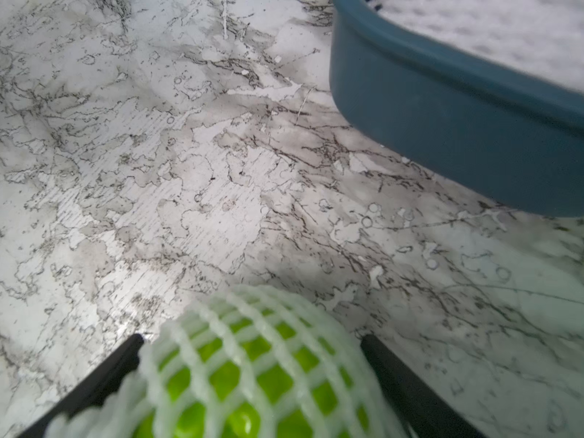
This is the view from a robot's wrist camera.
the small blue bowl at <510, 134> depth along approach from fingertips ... 2.4cm
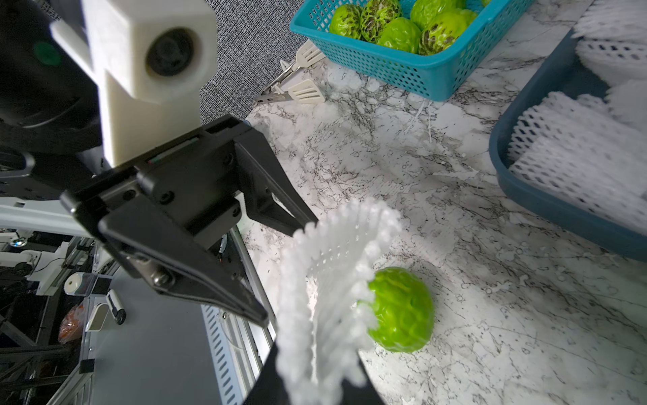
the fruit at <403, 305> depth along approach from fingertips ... 8.2cm
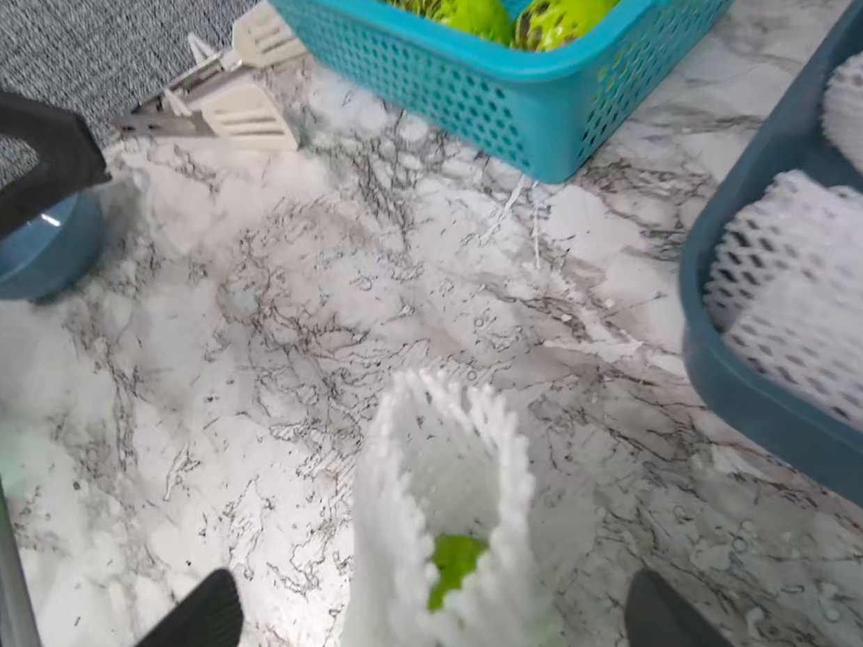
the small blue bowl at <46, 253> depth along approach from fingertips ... 28.1cm
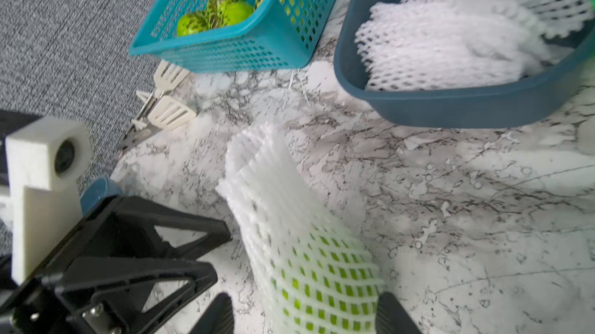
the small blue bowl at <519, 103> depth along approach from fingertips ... 10.4cm
